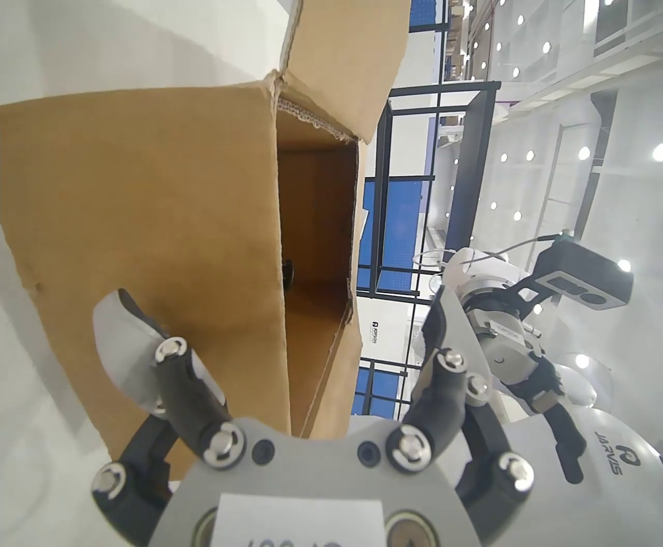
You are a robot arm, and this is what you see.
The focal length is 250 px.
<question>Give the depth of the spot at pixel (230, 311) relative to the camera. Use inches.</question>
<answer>4.6 in.</answer>
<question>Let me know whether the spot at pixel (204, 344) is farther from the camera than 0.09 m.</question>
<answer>Yes.</answer>
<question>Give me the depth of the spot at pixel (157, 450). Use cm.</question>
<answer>It's roughly 7.6 cm from the lens.</answer>
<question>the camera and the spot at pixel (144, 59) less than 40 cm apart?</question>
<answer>Yes.</answer>
